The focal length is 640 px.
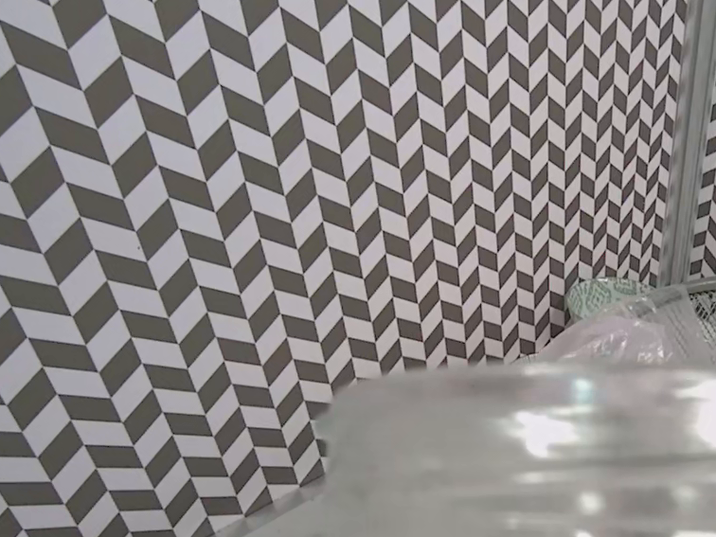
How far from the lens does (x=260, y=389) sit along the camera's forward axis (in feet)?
1.754

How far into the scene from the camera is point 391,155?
53.4 centimetres

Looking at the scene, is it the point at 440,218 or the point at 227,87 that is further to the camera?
the point at 440,218

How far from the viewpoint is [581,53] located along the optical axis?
0.596m

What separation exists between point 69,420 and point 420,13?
0.349 m

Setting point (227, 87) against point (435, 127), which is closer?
point (227, 87)

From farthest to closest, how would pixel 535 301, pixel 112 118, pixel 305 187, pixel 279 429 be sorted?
pixel 535 301, pixel 279 429, pixel 305 187, pixel 112 118

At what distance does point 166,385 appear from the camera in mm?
502

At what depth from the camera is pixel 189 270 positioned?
0.489m

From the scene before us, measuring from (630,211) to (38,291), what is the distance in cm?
53.8

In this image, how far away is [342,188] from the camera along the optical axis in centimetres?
52.3

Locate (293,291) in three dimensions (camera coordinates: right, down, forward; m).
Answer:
(-0.042, 0.019, 0.526)

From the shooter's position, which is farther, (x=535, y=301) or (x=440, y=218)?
(x=535, y=301)

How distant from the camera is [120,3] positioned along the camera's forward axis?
1.428 feet

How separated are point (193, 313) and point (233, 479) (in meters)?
0.134

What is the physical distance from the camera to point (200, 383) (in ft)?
1.684

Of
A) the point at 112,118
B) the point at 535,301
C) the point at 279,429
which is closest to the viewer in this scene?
the point at 112,118

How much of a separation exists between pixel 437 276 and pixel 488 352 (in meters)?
0.109

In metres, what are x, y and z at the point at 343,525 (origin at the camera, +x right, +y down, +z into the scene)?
(-0.002, 0.027, 0.074)

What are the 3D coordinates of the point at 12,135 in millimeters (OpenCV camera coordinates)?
(-164, -58, 431)

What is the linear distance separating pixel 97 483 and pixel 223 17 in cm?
29.4

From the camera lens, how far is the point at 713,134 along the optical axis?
0.712 metres

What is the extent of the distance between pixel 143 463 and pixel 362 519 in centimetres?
47.0
